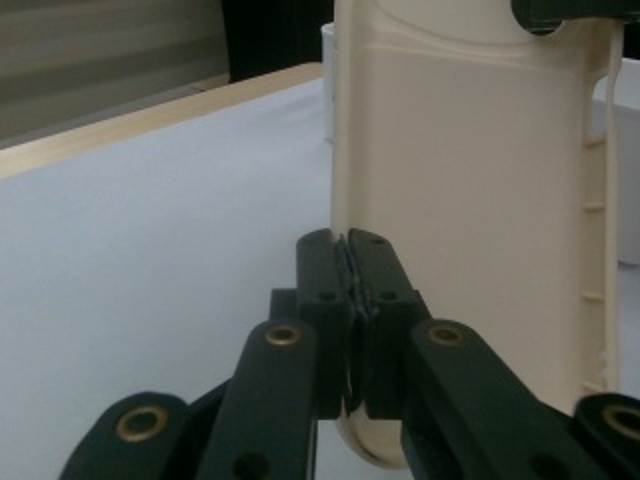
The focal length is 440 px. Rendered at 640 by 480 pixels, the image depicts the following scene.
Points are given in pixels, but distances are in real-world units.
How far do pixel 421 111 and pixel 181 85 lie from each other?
5.559ft

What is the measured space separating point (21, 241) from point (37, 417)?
0.436ft

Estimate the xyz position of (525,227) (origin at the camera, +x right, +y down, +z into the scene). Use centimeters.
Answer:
(7.1, -0.4, 15.4)

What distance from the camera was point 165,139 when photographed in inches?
14.99

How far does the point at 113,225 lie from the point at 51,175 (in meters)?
0.091

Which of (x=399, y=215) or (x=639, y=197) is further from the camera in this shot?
(x=639, y=197)

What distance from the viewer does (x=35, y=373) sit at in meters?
0.194

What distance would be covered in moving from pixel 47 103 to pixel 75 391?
1431mm

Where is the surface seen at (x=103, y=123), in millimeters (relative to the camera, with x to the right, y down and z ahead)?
(-225, -121, 438)

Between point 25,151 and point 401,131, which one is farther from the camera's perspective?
point 25,151

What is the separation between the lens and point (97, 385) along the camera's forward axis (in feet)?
0.628

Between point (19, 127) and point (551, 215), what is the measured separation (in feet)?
5.046

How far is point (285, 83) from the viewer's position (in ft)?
1.844

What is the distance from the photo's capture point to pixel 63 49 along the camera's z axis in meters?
1.273

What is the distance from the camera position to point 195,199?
31.1cm

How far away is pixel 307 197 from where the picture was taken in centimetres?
32.1

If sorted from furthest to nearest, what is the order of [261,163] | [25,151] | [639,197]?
[25,151], [261,163], [639,197]

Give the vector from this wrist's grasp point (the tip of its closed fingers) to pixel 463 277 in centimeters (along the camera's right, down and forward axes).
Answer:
(4.2, 0.4, 3.0)

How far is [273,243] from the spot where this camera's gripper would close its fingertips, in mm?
168

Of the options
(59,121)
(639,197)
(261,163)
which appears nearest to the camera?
(639,197)

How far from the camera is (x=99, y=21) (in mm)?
1319

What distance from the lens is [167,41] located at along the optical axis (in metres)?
1.520

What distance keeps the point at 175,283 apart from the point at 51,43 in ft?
4.492

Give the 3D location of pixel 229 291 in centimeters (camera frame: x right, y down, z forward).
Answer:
(-5.2, 2.9, 24.3)

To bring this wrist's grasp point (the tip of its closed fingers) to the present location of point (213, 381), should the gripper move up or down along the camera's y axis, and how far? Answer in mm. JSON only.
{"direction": "down", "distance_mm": 57}

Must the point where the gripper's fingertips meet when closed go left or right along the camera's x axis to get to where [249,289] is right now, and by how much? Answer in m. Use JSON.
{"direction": "left", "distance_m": 0.044}
